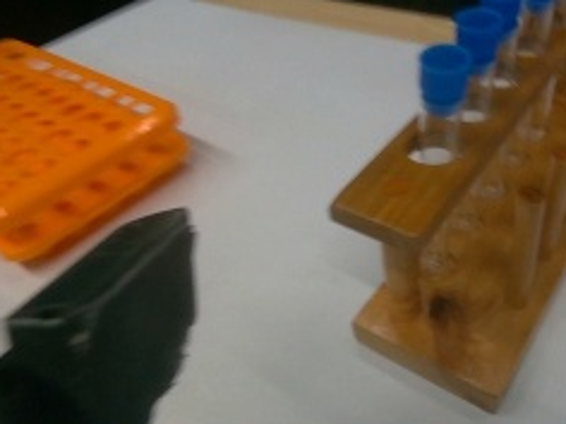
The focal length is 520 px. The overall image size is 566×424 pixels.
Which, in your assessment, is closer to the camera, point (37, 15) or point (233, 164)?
point (233, 164)

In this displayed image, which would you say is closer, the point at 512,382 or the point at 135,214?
the point at 512,382

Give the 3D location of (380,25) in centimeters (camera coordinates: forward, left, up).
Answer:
(53.1, -10.1, 19.5)

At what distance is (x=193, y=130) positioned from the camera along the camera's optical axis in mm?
402

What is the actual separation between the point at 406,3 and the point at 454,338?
1.54 meters

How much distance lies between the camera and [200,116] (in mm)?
417

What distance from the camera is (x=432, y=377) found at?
20.6cm

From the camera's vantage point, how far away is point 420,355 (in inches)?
8.04

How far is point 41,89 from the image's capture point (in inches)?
15.39

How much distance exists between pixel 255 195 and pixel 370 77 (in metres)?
0.15

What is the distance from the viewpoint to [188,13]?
1.959 feet

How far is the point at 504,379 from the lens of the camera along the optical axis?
0.616 ft

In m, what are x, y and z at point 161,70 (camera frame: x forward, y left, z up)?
(0.494, 0.108, 0.129)

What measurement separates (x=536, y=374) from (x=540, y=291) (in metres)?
0.04

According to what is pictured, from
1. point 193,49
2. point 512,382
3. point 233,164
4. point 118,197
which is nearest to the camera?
point 512,382

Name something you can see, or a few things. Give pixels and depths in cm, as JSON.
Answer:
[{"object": "wooden rack", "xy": [500, 195], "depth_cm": 26.0}]

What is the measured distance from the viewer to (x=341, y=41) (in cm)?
46.7

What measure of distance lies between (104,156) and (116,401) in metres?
0.25
